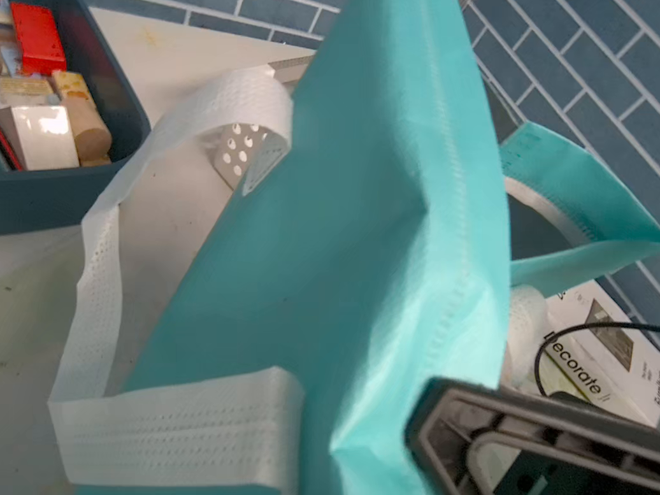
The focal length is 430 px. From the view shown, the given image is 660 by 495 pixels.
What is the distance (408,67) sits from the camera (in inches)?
4.76

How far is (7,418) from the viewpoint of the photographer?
224 mm

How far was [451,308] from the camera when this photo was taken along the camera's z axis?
0.087 meters

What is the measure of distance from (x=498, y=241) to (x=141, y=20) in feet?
1.712

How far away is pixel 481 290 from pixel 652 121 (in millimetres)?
681

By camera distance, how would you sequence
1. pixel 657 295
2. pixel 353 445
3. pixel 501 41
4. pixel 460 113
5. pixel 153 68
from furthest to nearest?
pixel 501 41
pixel 657 295
pixel 153 68
pixel 460 113
pixel 353 445

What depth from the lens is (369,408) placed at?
7.6 centimetres

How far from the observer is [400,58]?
0.123 m

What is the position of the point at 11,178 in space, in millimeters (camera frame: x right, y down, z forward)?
(-179, -35, 245)

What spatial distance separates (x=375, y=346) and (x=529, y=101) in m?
0.748

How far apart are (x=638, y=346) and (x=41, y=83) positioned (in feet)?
2.430

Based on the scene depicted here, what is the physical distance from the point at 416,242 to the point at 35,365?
257 millimetres

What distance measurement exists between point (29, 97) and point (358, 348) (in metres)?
0.356

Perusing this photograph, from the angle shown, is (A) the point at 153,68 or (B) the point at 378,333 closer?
(B) the point at 378,333

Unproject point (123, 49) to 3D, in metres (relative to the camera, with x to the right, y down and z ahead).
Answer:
(-0.207, -0.181, 0.451)

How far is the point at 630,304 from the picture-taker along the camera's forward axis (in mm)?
641

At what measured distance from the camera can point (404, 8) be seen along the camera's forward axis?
0.455 feet

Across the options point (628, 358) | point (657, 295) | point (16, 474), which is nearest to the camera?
point (16, 474)

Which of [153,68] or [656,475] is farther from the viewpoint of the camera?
[153,68]

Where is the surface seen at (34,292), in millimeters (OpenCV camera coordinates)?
(-189, 28, 270)

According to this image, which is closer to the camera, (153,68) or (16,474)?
(16,474)

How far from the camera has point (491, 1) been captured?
75.1 cm

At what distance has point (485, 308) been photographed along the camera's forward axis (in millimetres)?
91
